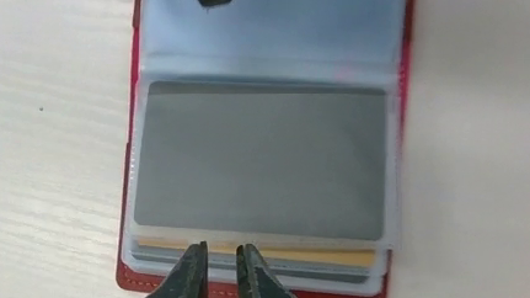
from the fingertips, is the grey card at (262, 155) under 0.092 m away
yes
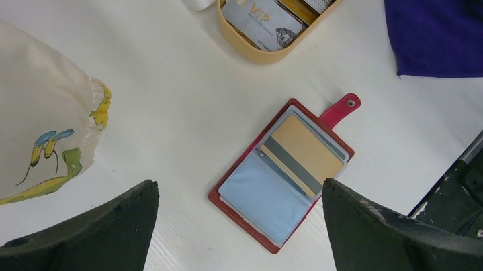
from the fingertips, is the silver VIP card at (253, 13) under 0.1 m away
no
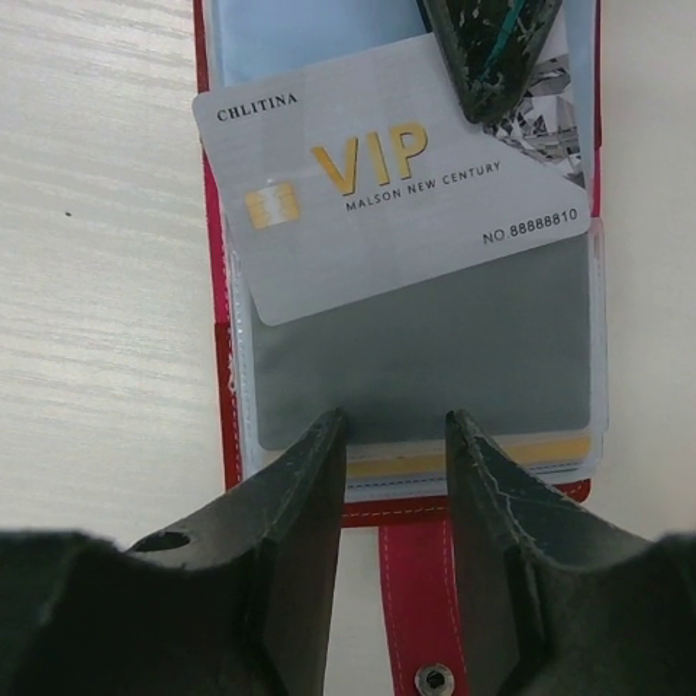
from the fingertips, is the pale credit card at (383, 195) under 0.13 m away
yes
